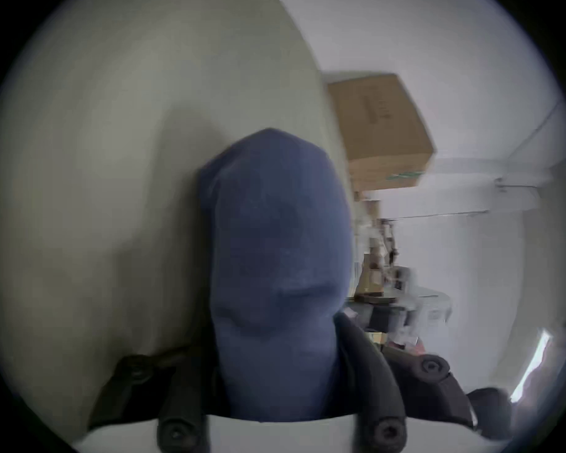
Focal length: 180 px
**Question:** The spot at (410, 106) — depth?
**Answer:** 624 millimetres

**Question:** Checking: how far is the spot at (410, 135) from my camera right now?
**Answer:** 637 millimetres

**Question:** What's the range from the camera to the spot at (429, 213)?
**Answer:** 2028 millimetres

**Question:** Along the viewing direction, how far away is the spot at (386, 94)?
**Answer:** 688 millimetres

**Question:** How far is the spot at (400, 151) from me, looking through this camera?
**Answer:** 671 millimetres

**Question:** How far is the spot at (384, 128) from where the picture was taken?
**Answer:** 702 millimetres

